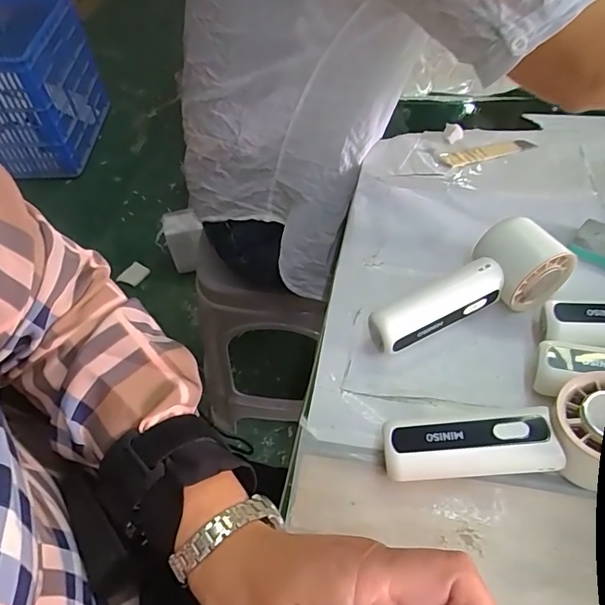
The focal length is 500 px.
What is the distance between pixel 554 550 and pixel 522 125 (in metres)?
0.438

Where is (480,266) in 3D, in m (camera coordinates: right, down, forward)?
(0.131, -0.026, 0.367)

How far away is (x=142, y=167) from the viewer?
174.4 cm

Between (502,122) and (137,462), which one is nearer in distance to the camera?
(137,462)

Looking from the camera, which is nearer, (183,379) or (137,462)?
(137,462)

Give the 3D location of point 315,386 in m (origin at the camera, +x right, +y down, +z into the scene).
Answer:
(0.010, 0.062, 0.365)

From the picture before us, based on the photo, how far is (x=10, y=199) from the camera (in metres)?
0.253

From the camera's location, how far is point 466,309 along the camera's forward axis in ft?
1.210

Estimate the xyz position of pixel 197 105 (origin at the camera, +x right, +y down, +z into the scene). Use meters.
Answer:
(-0.121, -0.228, 0.575)

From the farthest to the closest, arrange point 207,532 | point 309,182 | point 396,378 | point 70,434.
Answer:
point 309,182 > point 396,378 > point 70,434 > point 207,532

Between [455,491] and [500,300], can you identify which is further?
[500,300]

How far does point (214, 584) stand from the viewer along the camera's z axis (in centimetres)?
24.0

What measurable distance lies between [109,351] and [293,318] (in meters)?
0.518

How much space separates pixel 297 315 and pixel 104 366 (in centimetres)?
51.9

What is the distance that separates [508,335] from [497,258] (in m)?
0.061

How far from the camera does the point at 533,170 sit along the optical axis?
1.643 ft

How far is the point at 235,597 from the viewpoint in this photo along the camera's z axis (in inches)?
9.03

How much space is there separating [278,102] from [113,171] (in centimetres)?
138.0

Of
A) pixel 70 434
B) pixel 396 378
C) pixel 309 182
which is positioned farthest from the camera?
pixel 309 182

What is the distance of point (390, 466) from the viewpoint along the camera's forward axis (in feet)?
1.003

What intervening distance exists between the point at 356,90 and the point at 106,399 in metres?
0.417

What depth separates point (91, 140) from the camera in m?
1.816

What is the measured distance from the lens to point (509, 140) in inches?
20.72
